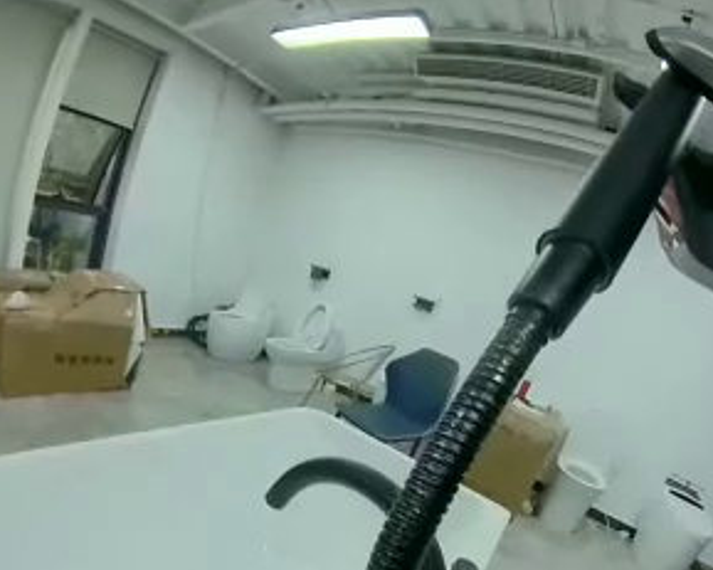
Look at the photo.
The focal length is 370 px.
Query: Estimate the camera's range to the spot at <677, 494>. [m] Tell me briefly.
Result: The spot at <677, 494> lies at roughly 1.76 m from the camera.
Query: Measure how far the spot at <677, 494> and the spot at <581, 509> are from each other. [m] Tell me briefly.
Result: Straight-line distance, the spot at <677, 494> to the spot at <581, 509>: 0.80 m.
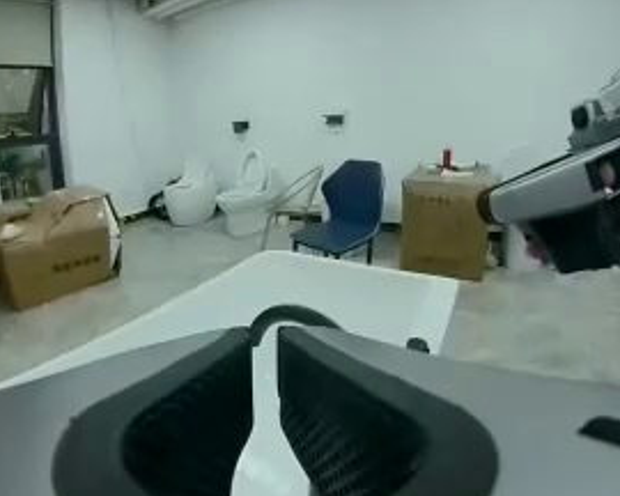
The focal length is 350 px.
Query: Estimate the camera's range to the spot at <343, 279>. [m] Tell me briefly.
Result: The spot at <343, 279> lies at roughly 1.25 m from the camera.
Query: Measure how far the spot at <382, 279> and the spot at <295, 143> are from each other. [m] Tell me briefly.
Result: Straight-line distance, the spot at <382, 279> to the spot at <295, 143>: 2.58 m.
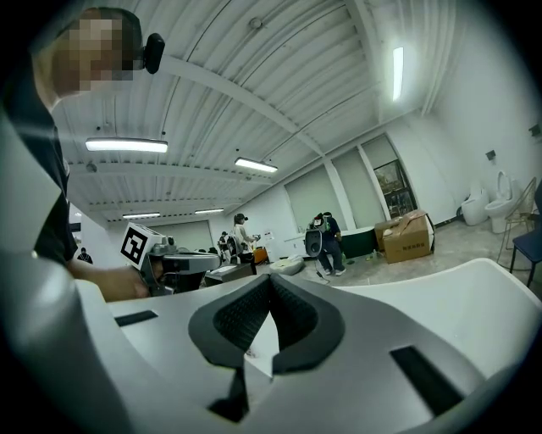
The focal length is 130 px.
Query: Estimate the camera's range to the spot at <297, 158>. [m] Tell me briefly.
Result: The spot at <297, 158> lies at roughly 3.44 m from the camera.
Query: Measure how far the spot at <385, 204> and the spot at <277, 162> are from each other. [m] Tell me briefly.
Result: Straight-line distance, the spot at <385, 204> to the spot at <277, 162>: 3.00 m.
